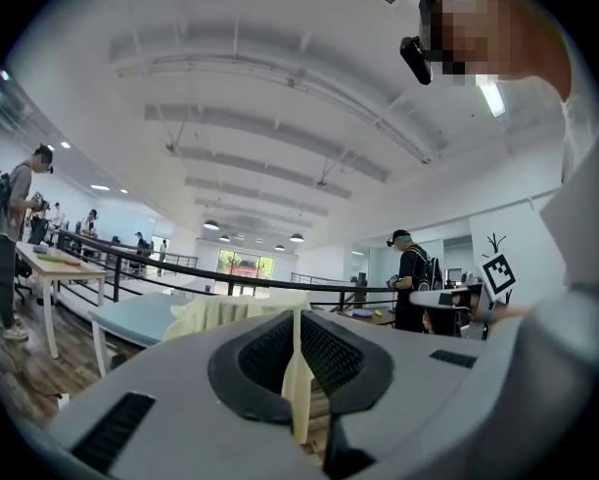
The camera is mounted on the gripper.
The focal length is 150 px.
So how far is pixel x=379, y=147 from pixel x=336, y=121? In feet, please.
3.5 ft.
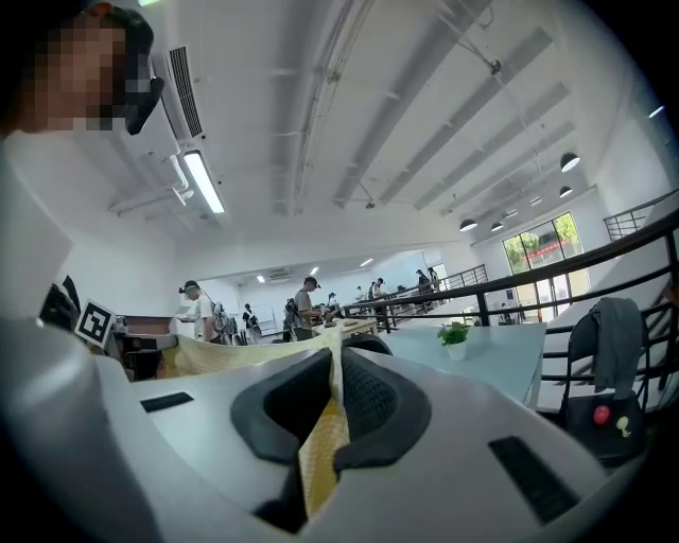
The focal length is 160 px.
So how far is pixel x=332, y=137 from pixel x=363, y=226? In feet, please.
7.9 ft.
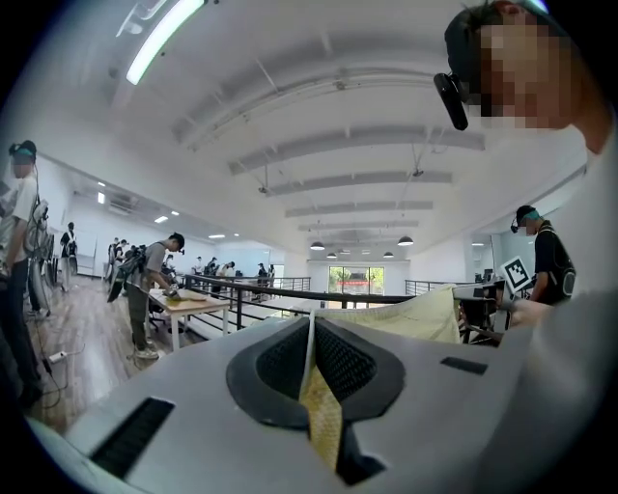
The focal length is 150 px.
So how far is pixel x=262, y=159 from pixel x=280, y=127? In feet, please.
3.0 ft.
